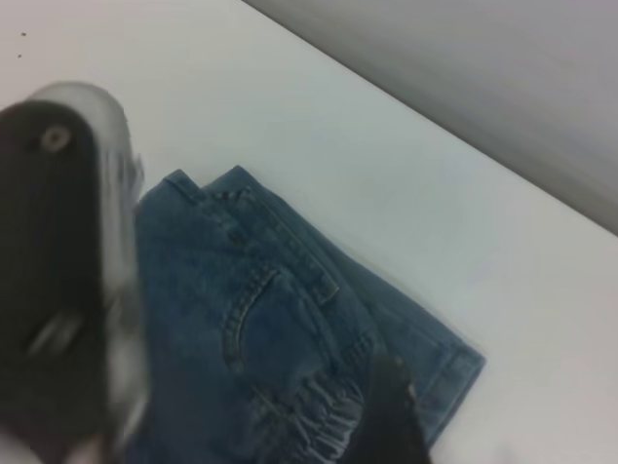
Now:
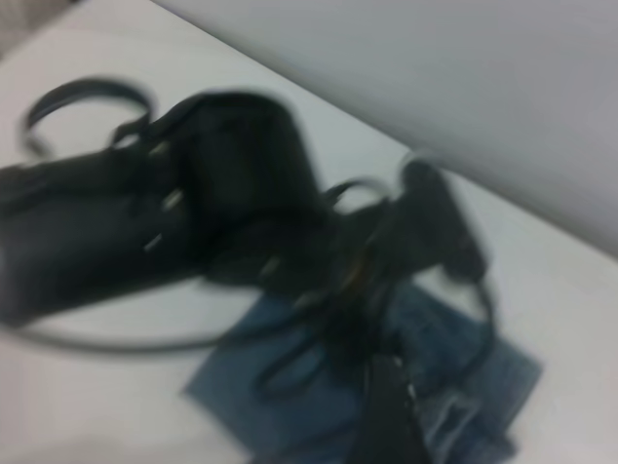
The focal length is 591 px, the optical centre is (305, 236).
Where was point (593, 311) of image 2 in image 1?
[538, 290]
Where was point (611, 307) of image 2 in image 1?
[563, 286]
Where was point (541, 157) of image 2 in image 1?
[486, 77]
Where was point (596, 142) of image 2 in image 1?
[561, 57]
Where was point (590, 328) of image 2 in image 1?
[533, 313]
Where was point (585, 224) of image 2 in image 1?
[535, 171]
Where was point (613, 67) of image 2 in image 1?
out of view
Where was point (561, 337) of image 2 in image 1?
[495, 326]
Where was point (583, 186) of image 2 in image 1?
[537, 120]
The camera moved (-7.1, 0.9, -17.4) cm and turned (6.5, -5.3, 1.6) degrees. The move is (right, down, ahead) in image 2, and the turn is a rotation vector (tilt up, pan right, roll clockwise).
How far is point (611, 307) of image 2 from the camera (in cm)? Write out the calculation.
Match in image 1: (563, 286)
Lens distortion: small
With the camera's turn undone = (563, 286) rotated by (-6.5, 5.3, -1.6) degrees = (638, 350)
Parallax in y = 350 - 307 = 43 px
Pixels from centre = 350 - 236 = 114 px
Depth = (focal length * move down - pixels from centre * move ahead) / parallax = (591 * 0.9 - 114 * (-17.4)) / 43 = (531.9 - (-1983.6)) / 43 = 2515.5 / 43 = 58.5 cm
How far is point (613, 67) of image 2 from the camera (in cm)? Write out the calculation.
Match in image 1: out of view, so can't triangulate
Depth ≈ 51.3 cm
